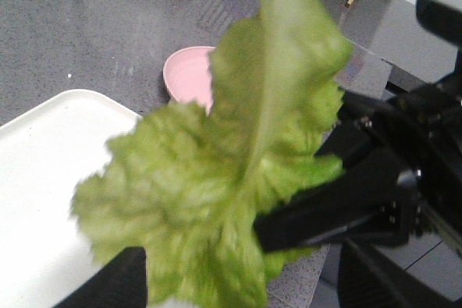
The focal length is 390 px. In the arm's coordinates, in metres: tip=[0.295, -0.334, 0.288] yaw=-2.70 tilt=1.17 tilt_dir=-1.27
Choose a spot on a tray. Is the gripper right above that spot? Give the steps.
Tray: at (52, 147)
Where the gripper would land: below the image
Offset right in the image ≈ -0.121 m
Offset up in the image ≈ 0.228 m
Image right, in the arm's axes = (cos(yaw), sin(yaw)) = (cos(-2.70), sin(-2.70)) = (-0.904, -0.427)
Image up, in the arm's axes = (-sin(yaw), cos(yaw)) = (0.427, -0.904)
Move = offset right × image right + offset up × image up = -0.121 × (-0.904, -0.427) + 0.228 × (0.427, -0.904) = (0.207, -0.154) m
Goal = tip + move = (0.295, -0.334) + (0.207, -0.154) = (0.502, -0.488) m
Distance to move = √(0.207² + (-0.154)²) = 0.258 m
Lined up (within 0.02 m)? 0.258 ≥ 0.02, so no
